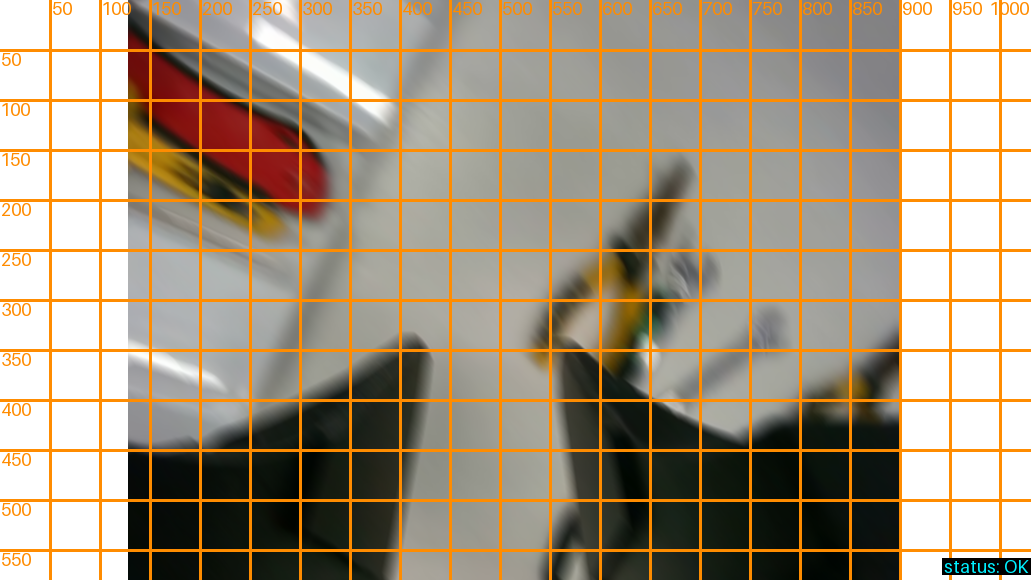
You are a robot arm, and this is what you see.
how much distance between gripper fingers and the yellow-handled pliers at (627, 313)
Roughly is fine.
168 millimetres
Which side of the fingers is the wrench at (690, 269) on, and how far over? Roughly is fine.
right: 128 millimetres
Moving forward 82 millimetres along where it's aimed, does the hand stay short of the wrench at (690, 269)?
yes
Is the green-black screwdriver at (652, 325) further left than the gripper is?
no
